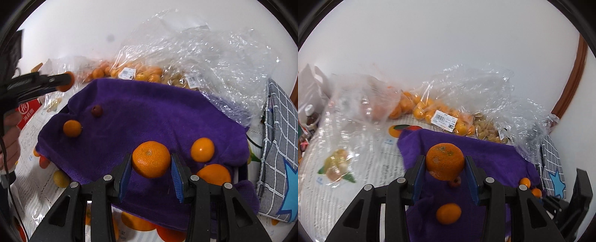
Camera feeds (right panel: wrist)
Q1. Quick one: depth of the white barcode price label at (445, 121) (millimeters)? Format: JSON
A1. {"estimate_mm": 280}

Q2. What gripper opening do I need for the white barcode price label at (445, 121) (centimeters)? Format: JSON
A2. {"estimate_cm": 3.8}

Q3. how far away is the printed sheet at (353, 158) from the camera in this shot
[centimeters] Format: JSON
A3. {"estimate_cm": 15.2}

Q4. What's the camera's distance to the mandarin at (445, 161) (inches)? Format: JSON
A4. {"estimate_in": 4.2}

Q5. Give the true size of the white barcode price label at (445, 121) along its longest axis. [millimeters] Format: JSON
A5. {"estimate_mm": 59}

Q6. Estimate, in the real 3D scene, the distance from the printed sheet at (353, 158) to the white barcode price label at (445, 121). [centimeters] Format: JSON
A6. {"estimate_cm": 21.9}

